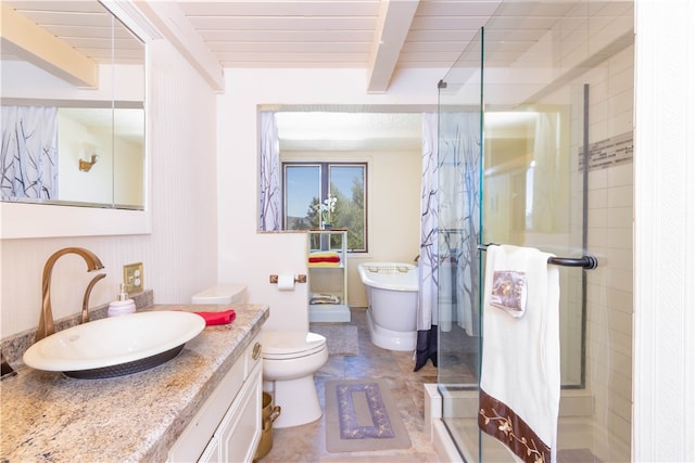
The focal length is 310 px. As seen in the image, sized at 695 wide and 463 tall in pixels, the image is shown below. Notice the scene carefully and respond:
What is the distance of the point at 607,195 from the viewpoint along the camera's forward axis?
130cm

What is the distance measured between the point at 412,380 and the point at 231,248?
66.5 inches

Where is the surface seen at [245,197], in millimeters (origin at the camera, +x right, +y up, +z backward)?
(-741, 246, -2273)

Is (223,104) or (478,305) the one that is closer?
(478,305)

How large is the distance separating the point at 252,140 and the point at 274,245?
0.78 m

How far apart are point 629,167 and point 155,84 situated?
6.75 ft

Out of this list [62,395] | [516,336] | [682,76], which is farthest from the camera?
[516,336]

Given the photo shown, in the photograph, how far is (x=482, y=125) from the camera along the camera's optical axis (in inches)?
63.6

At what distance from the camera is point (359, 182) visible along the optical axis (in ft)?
14.8

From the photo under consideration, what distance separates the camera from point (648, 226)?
47 cm

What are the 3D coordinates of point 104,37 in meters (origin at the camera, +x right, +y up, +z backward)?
(-0.91, 0.73, -1.17)

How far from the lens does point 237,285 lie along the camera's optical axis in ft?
7.06

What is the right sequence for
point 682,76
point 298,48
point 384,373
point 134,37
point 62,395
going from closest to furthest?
point 682,76, point 62,395, point 134,37, point 298,48, point 384,373

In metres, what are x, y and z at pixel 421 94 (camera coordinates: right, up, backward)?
(0.54, 1.00, -2.27)

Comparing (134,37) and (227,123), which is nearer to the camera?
(134,37)

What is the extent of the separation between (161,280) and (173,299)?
15 centimetres

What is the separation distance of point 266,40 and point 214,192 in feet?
3.40

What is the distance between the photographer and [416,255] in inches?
176

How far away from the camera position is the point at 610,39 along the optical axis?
1292 mm

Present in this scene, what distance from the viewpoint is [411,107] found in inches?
91.8

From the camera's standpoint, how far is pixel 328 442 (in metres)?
1.71

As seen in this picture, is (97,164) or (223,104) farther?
(223,104)

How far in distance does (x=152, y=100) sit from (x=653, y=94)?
1.70 metres
